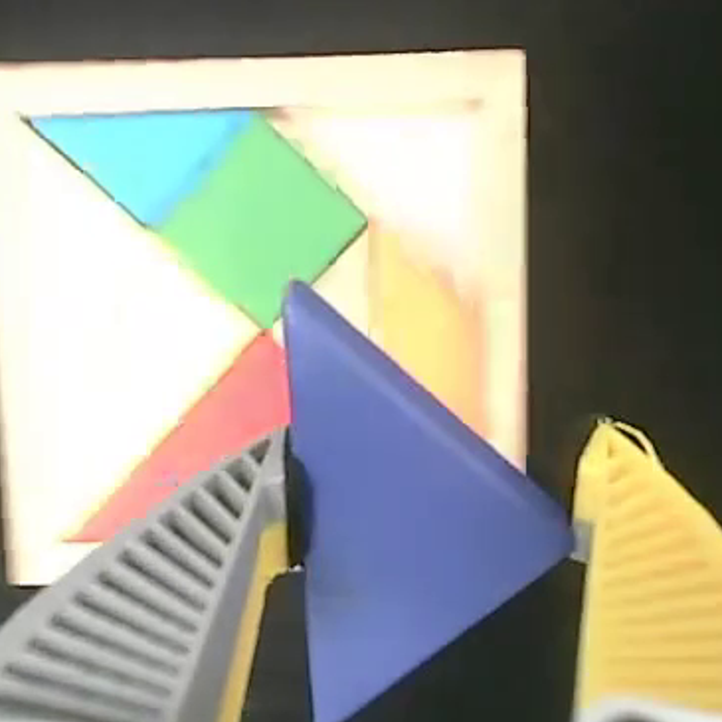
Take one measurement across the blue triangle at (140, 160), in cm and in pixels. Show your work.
Actual span ≈ 2.4 cm
Edges: (139, 112), (143, 221)
Apparent span = √((143 - 139)² + (221 - 112)²) = 109 px
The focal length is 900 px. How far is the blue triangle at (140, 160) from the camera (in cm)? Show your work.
Depth = focal length · actual span / apparent span = 900 · 2.4 / 109 = 19.8 cm
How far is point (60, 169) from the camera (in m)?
0.198
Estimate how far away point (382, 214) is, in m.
0.206
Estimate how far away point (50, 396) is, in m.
0.207
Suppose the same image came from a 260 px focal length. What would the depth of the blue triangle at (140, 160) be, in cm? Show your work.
Depth = focal length · actual span / apparent span = 260 · 2.4 / 109 = 5.7 cm
